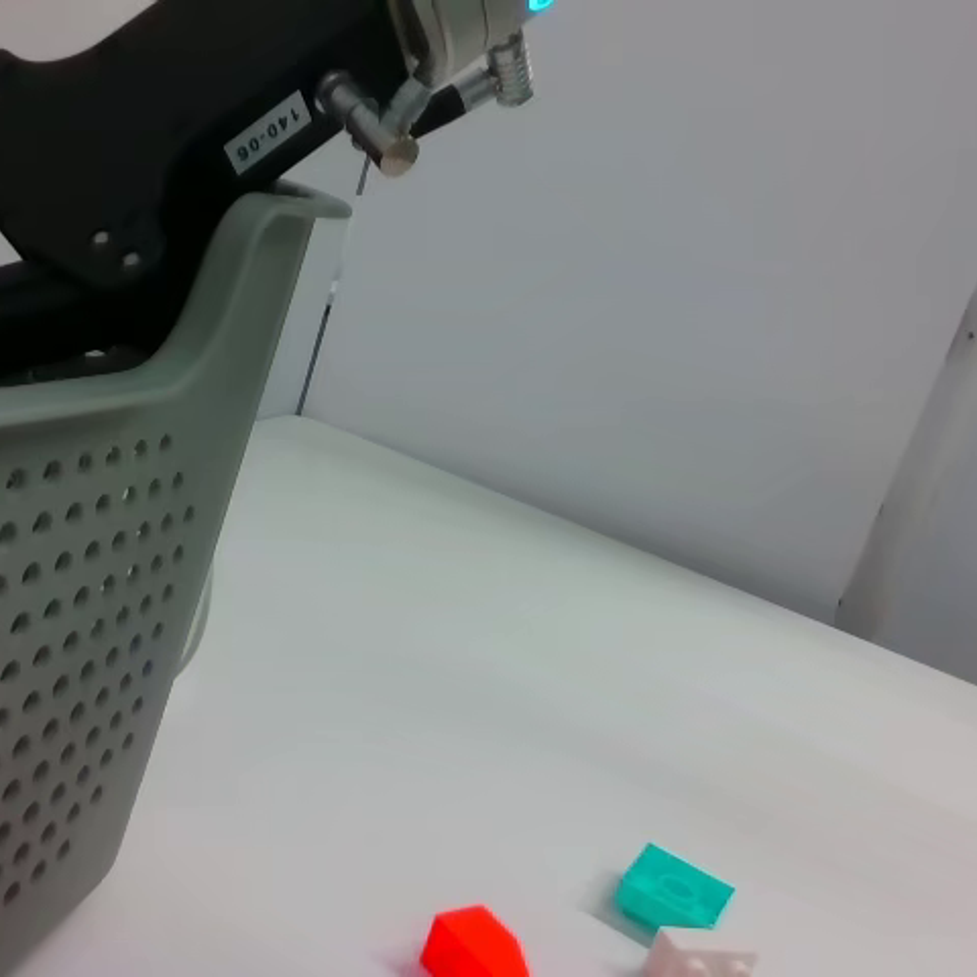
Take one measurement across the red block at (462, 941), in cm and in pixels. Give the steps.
Real size ~ 2.5 cm
Edges: (426, 941), (520, 941)
Size in the image = 520 - 426 = 94 px
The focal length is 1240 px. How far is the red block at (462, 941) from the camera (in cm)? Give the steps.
Depth = focal length * real size / size in the image = 1240 * 2.5 / 94 = 33.0 cm
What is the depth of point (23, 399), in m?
0.20
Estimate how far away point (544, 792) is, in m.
0.46
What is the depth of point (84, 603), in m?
0.25
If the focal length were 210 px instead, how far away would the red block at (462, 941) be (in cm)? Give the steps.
Depth = focal length * real size / size in the image = 210 * 2.5 / 94 = 5.6 cm
